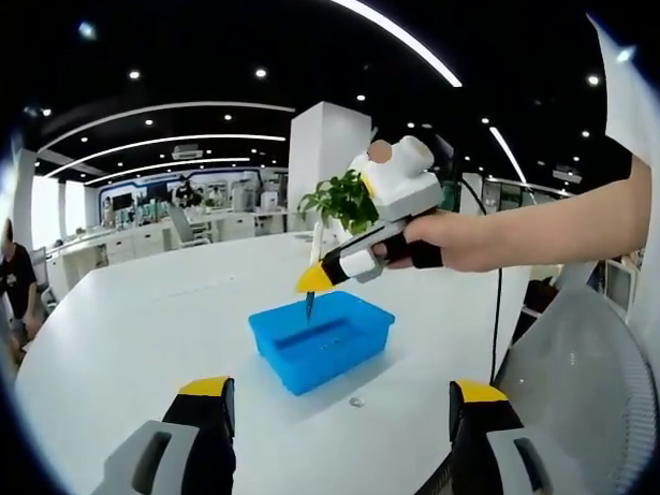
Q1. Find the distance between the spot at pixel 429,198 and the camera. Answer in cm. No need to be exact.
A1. 19cm

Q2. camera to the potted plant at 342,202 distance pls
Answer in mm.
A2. 744mm

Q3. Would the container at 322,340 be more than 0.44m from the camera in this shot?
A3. no

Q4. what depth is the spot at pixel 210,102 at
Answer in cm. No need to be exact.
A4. 268cm

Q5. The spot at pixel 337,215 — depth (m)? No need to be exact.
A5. 0.77m

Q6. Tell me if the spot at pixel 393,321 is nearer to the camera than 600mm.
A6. yes

